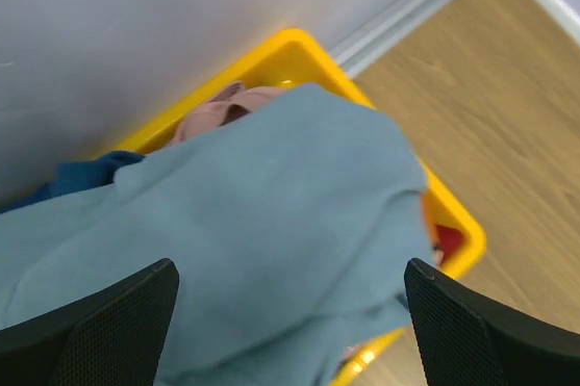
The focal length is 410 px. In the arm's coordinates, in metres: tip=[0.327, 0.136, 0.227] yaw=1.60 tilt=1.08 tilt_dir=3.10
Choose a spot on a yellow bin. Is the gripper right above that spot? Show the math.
Yellow bin: at (290, 59)
Spot straight below the gripper: (279, 276)
Gap right in the picture: about 0.017 m
Gap up in the picture: about 0.193 m
Picture right, in the arm's axes = (cos(yaw), sin(yaw)) = (cos(1.60), sin(1.60)) = (-0.029, 1.000)
Picture up, in the arm's axes = (-sin(yaw), cos(yaw)) = (-1.000, -0.029)
Move = gap right * picture right + gap up * picture up = 0.017 * (-0.029, 1.000) + 0.193 * (-1.000, -0.029) = (-0.193, 0.011) m
Target = tip + move = (0.327, 0.136) + (-0.193, 0.011) = (0.134, 0.147) m
Distance to move = sqrt((-0.193)^2 + 0.011^2) = 0.193 m
Lined up (within 0.02 m)? 0.193 >= 0.02, so no
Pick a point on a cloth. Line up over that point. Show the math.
Cloth: at (77, 176)
Spot straight below the gripper: (279, 276)
Gap right in the picture: about -0.106 m
Gap up in the picture: about 0.054 m
Picture right, in the arm's axes = (cos(yaw), sin(yaw)) = (cos(1.60), sin(1.60)) = (-0.029, 1.000)
Picture up, in the arm's axes = (-sin(yaw), cos(yaw)) = (-1.000, -0.029)
Move = gap right * picture right + gap up * picture up = -0.106 * (-0.029, 1.000) + 0.054 * (-1.000, -0.029) = (-0.051, -0.108) m
Target = tip + move = (0.327, 0.136) + (-0.051, -0.108) = (0.276, 0.028) m
Distance to move = sqrt((-0.051)^2 + (-0.108)^2) = 0.119 m
Already lined up (within 0.02 m)? 0.119 >= 0.02, so no
